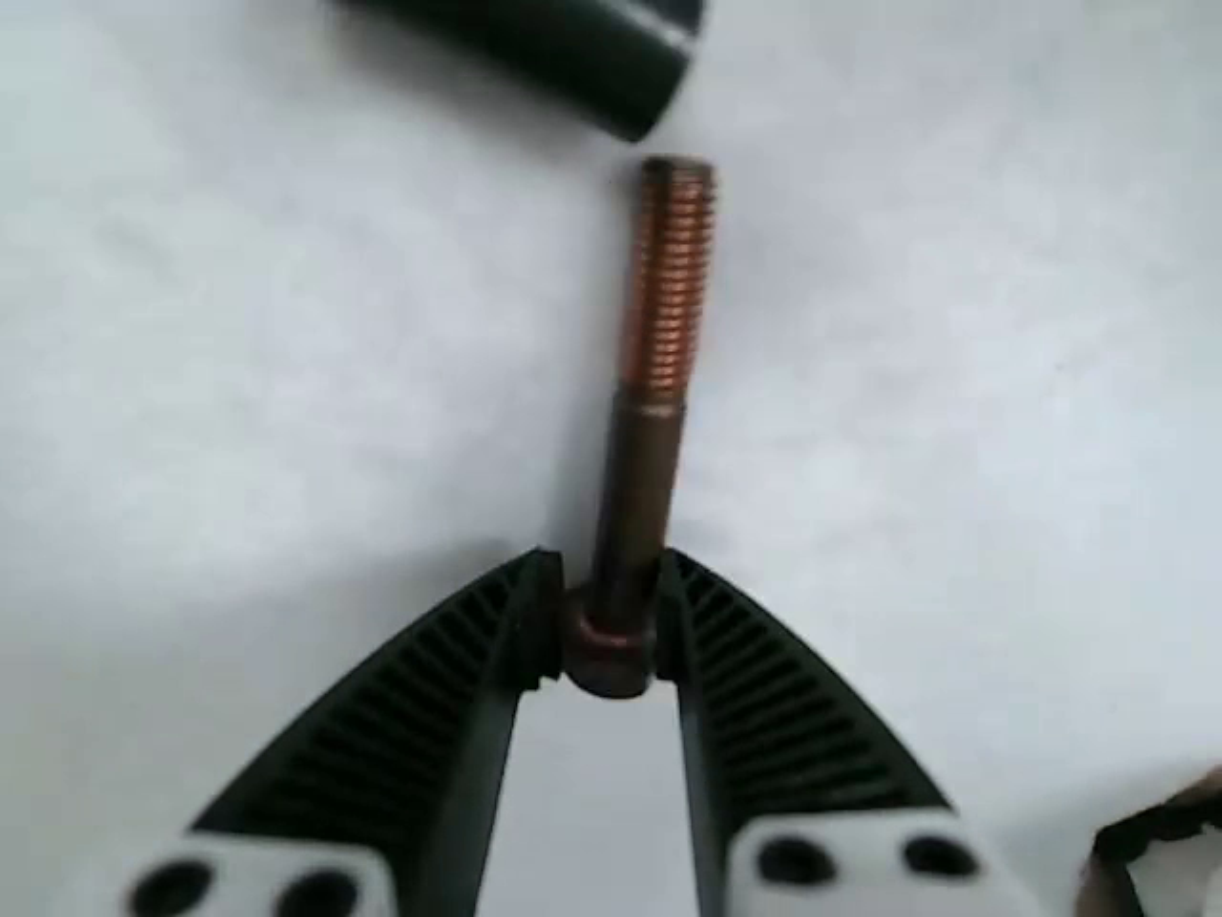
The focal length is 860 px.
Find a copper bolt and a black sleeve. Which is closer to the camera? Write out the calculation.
Copper bolt: at (650, 381), depth ~ 11.3 cm
Black sleeve: at (552, 41), depth ~ 8.4 cm
Compare the depths: 8.4 < 11.3
Closer: black sleeve
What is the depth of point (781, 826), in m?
0.077
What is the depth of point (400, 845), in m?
0.078
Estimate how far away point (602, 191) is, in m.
0.106
